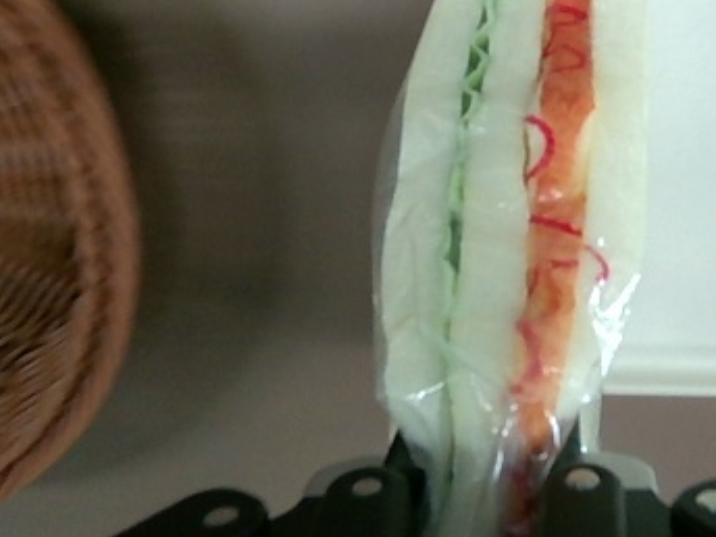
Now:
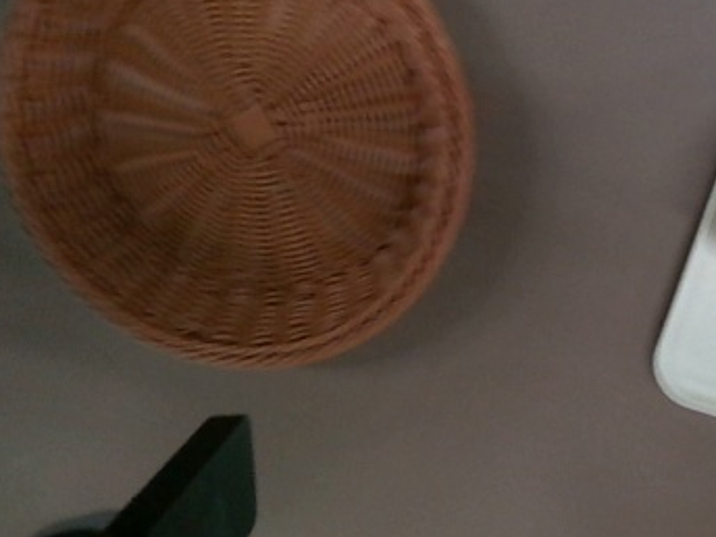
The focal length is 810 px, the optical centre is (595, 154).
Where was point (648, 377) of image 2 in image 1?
hidden
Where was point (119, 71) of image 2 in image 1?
out of view
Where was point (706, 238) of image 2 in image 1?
hidden
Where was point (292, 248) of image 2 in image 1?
out of view
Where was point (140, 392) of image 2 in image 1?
out of view
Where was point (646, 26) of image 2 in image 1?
out of view
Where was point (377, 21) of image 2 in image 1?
out of view
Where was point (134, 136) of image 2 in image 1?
out of view
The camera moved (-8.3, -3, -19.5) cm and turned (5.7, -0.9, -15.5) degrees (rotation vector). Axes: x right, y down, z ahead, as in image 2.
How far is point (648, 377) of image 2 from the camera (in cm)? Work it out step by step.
Same point in image 1: hidden, so can't triangulate
Estimated depth: about 54.9 cm
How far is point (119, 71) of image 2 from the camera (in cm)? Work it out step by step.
Same point in image 1: out of view, so can't triangulate
Estimated depth: about 51.9 cm
